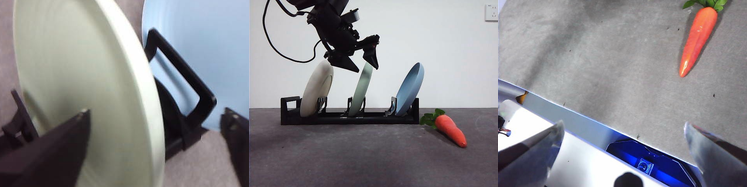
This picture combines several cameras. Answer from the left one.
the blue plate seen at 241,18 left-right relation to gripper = right
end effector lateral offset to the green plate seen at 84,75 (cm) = left 5.9
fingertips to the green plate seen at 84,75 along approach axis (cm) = 8.6
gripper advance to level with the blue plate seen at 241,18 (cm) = 15.2
